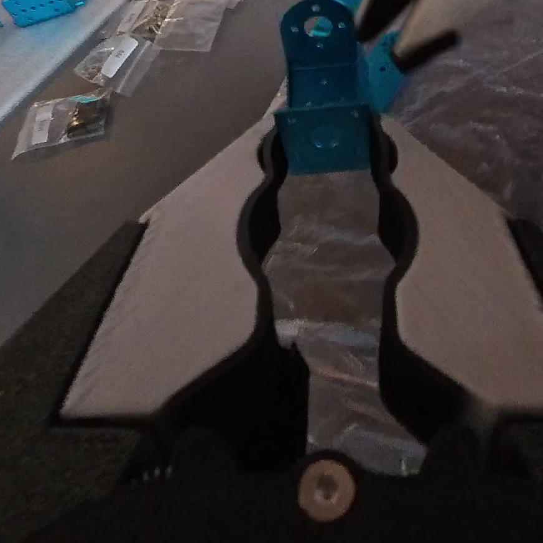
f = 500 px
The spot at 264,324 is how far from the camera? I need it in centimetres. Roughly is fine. 8 cm
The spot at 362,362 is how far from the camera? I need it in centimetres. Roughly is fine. 20 cm
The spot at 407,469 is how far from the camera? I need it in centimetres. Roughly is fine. 18 cm
